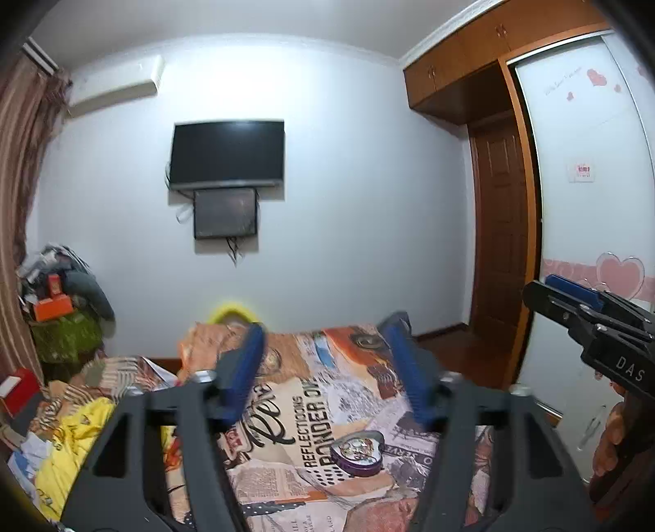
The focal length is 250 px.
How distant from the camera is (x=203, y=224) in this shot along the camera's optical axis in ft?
4.383

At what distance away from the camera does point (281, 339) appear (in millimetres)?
1010

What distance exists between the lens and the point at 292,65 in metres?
1.430

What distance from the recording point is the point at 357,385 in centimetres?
60.9

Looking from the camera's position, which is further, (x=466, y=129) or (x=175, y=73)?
(x=466, y=129)

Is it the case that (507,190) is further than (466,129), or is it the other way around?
(466,129)

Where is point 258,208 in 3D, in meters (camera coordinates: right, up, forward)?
(-0.435, 0.344, 1.506)

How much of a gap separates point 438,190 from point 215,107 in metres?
1.847

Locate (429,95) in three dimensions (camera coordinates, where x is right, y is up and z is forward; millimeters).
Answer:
(775, 1290, 1499)

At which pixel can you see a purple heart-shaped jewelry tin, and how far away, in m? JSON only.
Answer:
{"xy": [357, 453], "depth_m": 0.346}

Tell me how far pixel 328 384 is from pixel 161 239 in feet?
4.419

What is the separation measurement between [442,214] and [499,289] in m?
0.830

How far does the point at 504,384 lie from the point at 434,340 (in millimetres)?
1011

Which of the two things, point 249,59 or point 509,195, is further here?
point 509,195

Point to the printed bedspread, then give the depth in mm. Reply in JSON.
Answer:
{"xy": [311, 409], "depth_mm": 500}

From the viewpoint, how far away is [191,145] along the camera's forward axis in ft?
4.085

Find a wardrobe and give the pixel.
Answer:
[587, 218]

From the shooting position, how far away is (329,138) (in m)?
1.595

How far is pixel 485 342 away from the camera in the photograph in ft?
6.235

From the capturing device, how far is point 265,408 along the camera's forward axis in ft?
1.596
